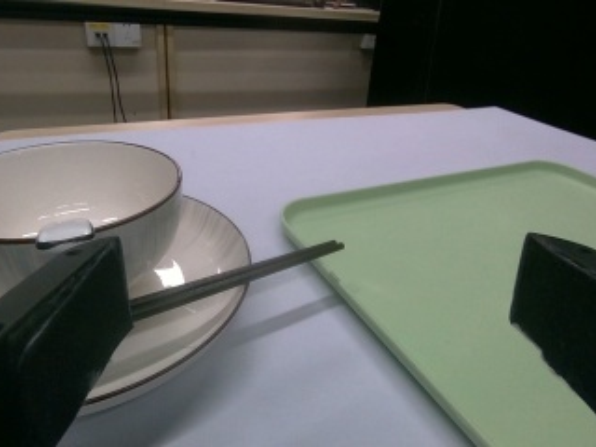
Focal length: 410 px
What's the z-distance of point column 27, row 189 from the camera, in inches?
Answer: 8.9 in.
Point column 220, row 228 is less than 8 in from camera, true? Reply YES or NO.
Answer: NO.
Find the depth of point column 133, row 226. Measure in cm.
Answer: 17.3 cm.
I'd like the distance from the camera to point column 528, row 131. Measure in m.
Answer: 0.634 m.
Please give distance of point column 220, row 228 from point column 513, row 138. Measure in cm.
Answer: 50.7 cm.
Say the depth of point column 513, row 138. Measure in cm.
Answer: 59.5 cm.
